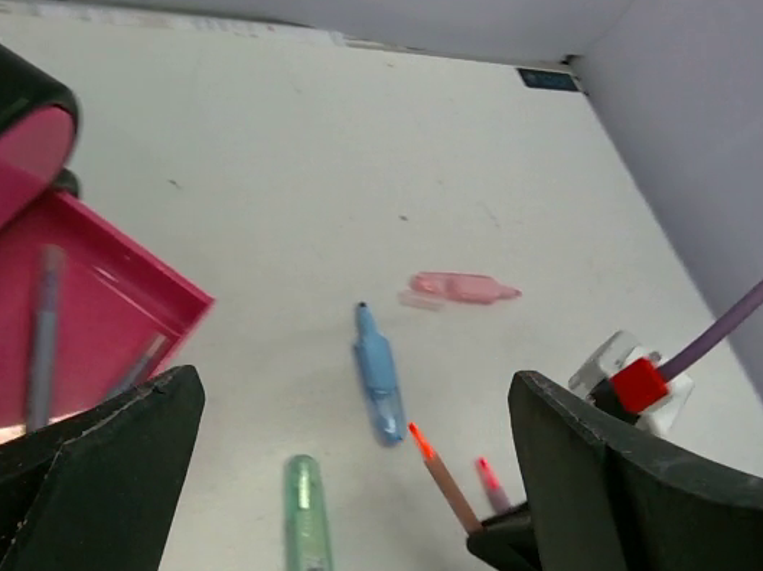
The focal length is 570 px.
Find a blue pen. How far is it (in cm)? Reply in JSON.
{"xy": [372, 348], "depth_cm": 44.6}
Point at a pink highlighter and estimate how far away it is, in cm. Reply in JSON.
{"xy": [446, 284], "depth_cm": 51.6}
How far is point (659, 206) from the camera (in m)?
0.777
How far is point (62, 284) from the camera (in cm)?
30.0
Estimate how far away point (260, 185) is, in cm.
48.1
